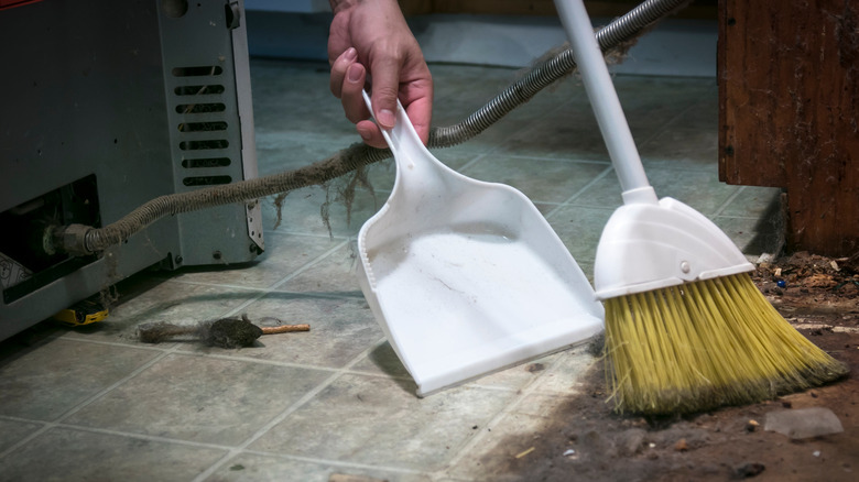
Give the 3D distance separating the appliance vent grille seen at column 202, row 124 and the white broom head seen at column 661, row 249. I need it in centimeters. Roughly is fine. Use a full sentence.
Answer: A string stretched from the appliance vent grille seen at column 202, row 124 to the white broom head seen at column 661, row 249 would measure 71 centimeters.
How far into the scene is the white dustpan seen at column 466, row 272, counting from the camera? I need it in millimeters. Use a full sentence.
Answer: Along the camera's viewing axis, the white dustpan seen at column 466, row 272 is 1685 millimeters out.
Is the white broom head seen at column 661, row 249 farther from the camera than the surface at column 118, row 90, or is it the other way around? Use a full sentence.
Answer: Of the white broom head seen at column 661, row 249 and the surface at column 118, row 90, the one sitting further away is the surface at column 118, row 90.
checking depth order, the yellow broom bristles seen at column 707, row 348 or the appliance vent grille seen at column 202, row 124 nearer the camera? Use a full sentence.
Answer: Of the yellow broom bristles seen at column 707, row 348 and the appliance vent grille seen at column 202, row 124, the camera is closer to the yellow broom bristles.
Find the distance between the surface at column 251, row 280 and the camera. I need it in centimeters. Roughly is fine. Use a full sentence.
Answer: From where the picture was taken, the surface at column 251, row 280 is about 195 centimeters away.
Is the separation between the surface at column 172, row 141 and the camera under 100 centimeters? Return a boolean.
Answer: False
